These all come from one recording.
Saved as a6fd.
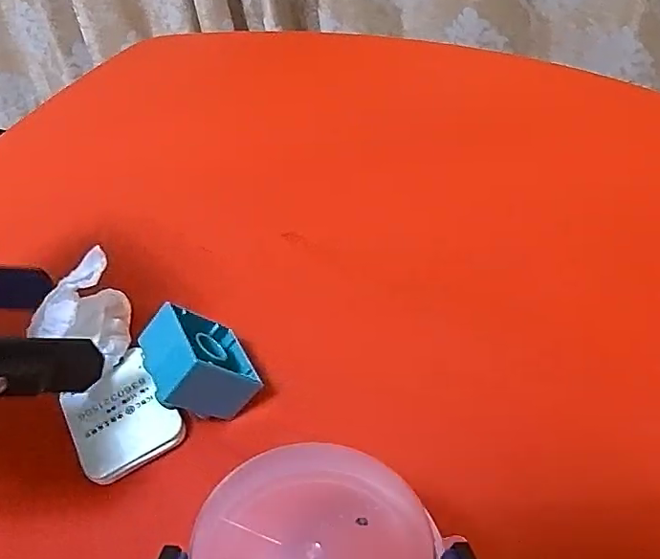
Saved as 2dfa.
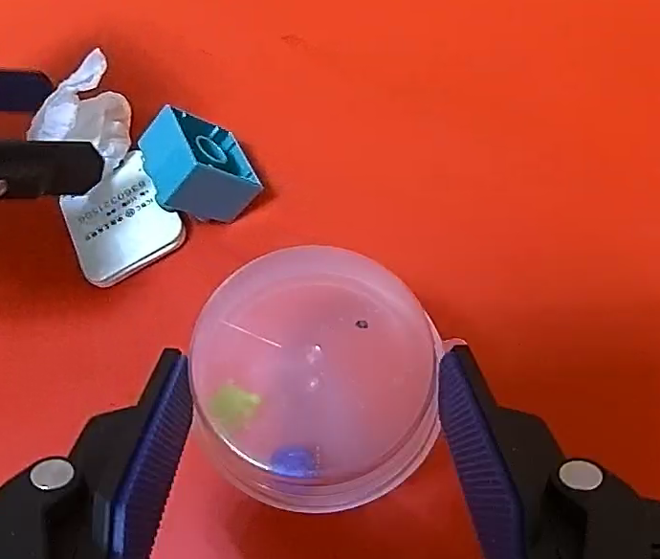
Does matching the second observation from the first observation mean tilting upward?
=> no
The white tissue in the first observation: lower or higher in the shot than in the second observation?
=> lower
